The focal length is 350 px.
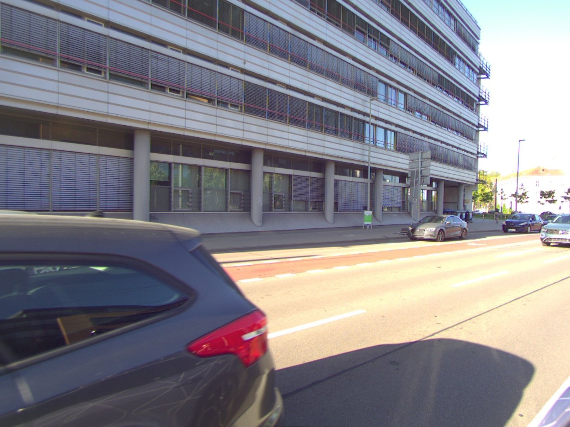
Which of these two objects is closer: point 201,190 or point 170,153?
point 170,153

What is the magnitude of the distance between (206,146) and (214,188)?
2.04 m

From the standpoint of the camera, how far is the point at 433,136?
32.2m

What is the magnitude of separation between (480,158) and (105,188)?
4452cm

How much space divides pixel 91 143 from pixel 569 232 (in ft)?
66.0

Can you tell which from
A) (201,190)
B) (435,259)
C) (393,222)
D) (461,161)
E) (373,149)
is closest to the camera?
(435,259)

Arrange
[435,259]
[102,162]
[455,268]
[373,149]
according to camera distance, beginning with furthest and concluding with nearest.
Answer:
[373,149] > [102,162] > [435,259] > [455,268]

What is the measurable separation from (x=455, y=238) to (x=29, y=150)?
20.0 meters

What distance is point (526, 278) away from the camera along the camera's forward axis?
306 inches

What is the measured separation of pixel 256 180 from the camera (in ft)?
60.3

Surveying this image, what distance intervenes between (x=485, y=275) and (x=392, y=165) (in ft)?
64.8

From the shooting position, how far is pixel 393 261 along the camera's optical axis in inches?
414

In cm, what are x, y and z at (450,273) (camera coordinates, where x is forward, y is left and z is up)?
(851, -405, -141)

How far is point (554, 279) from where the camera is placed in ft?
25.4

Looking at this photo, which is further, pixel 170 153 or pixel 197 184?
pixel 197 184

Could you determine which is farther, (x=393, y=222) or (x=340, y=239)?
(x=393, y=222)

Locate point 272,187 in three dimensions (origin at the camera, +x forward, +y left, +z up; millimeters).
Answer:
(20102, 688, 1428)

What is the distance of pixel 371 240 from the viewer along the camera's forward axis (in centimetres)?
1804

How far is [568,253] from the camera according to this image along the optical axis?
40.9 feet

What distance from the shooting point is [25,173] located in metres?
12.4

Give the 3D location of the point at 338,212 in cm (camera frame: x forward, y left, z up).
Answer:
(2393, -364, 8)

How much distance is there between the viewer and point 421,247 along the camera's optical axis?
14625 mm

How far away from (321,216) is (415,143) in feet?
40.9
